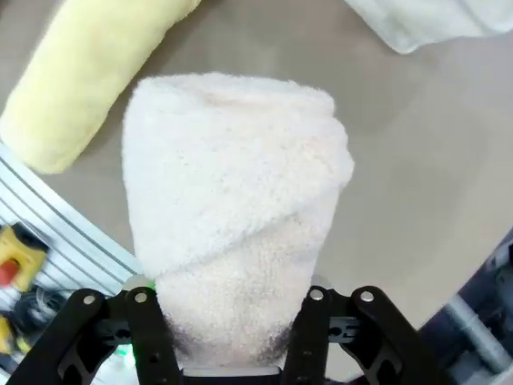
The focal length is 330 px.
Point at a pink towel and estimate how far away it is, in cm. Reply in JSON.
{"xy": [232, 212], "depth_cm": 8.5}
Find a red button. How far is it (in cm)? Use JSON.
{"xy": [9, 262], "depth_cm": 39.8}
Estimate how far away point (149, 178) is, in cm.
9.2
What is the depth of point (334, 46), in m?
0.265
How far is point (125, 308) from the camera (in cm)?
10.0
